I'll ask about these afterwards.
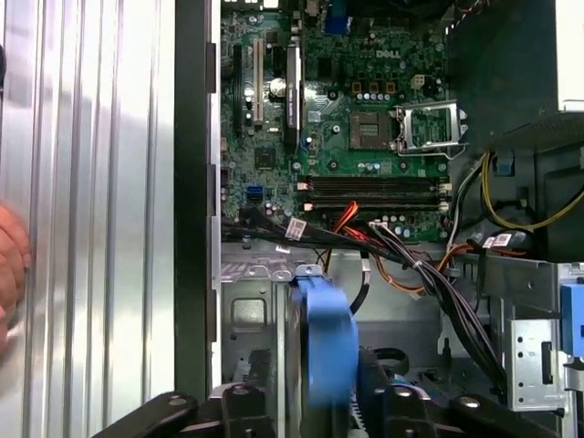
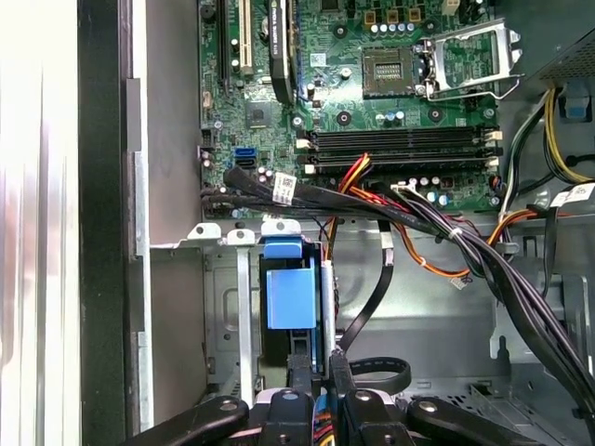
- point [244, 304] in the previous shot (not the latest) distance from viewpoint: 15.0 inches
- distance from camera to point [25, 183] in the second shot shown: 13.1 inches
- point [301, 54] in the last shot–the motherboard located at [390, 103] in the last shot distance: 3.4 inches
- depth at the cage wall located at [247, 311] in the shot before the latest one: 15.0 inches
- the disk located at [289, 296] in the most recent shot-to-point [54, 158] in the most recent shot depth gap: 6.7 inches
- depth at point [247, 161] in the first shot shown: 14.7 inches
